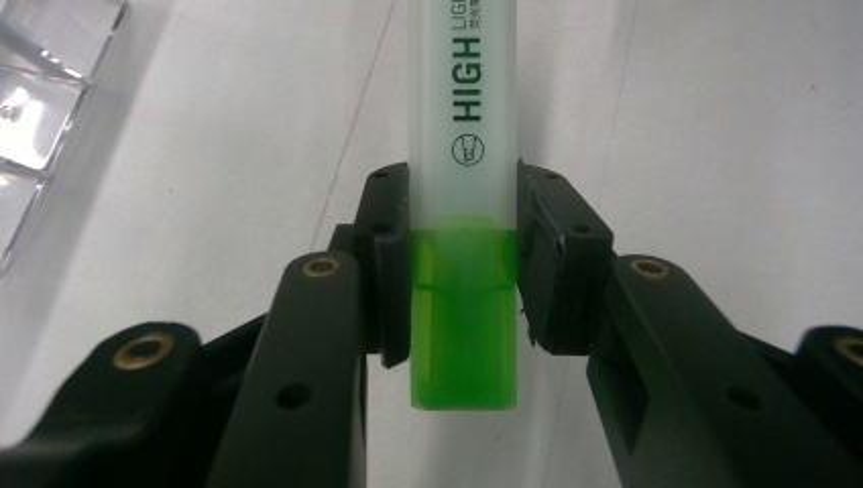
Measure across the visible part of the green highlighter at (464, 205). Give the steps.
True span ≈ 2.1 cm
Endpoints: (413, 205), (516, 205)
Span in pixels = 516 - 413 = 103 px
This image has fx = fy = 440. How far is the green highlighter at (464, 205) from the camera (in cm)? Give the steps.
Distance = focal length * true span / span in pixels = 440 * 2.1 / 103 = 9.0 cm
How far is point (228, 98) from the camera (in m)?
0.173
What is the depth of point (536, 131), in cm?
15.8
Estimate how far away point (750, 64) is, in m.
0.156
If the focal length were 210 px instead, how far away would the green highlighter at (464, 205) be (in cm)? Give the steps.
Distance = focal length * true span / span in pixels = 210 * 2.1 / 103 = 4.3 cm
